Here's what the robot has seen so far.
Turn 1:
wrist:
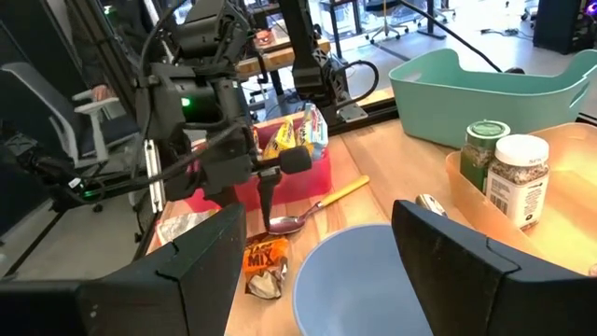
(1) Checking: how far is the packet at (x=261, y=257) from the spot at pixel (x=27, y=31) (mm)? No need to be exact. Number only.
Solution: 3594
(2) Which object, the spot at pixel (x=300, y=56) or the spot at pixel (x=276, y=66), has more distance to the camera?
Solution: spot at pixel (x=276, y=66)
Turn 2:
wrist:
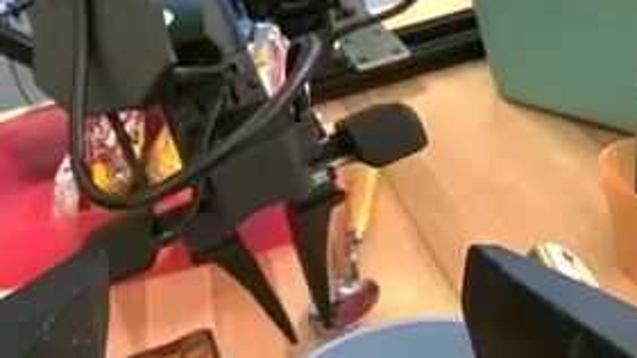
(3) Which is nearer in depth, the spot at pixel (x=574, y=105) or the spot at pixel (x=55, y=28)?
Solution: spot at pixel (x=55, y=28)
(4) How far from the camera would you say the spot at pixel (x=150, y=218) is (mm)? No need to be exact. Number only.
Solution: 382
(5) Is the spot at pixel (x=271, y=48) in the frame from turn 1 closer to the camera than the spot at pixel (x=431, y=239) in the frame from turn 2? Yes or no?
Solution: No.
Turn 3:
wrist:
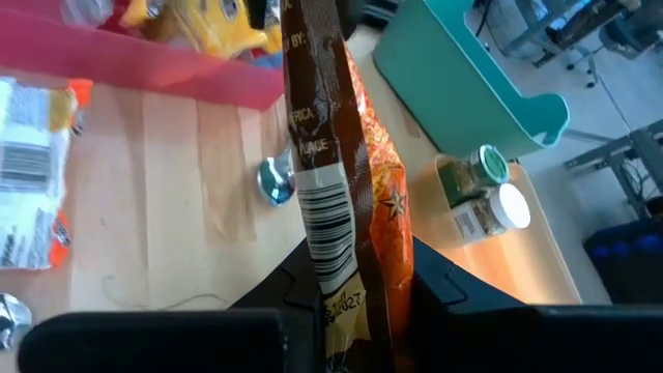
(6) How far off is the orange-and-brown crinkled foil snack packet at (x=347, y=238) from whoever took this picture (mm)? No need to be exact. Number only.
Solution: 67
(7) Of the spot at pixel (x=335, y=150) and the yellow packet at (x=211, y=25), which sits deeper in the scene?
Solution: yellow packet at (x=211, y=25)
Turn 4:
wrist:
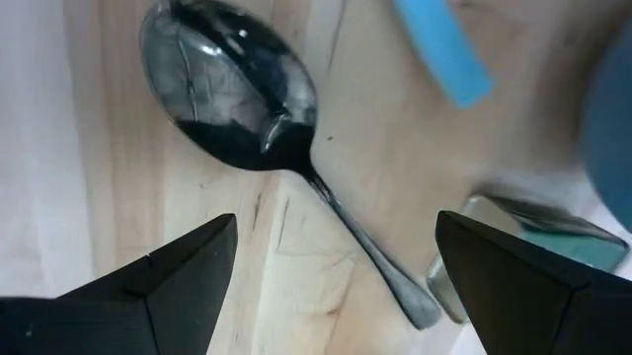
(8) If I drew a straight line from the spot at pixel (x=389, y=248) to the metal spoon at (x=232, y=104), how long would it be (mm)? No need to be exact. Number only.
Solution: 104
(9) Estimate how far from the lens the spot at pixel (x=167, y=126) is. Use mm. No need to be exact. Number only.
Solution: 113
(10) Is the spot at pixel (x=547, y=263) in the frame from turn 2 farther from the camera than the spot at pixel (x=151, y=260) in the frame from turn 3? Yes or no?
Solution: Yes.
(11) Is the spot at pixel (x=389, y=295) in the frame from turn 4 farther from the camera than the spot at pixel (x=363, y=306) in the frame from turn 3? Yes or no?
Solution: Yes.
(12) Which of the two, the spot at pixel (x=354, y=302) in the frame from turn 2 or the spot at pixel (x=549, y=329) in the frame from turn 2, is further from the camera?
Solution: spot at pixel (x=354, y=302) in the frame from turn 2
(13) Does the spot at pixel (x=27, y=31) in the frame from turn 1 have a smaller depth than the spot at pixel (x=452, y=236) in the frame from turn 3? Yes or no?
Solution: No.
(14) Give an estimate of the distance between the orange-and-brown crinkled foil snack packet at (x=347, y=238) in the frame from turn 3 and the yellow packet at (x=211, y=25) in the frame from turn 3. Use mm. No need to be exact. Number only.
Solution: 269
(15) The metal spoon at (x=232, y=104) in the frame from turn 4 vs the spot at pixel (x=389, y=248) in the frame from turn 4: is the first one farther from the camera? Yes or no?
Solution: No.
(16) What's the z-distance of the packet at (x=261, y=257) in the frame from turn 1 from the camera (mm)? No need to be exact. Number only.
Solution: 384
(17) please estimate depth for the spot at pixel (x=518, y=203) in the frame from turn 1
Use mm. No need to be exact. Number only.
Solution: 322
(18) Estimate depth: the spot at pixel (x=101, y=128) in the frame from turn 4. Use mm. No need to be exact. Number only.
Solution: 108
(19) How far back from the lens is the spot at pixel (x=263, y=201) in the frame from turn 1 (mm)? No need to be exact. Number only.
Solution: 392
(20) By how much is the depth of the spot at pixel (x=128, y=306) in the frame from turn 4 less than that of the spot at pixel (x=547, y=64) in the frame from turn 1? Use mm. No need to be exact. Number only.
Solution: 2534
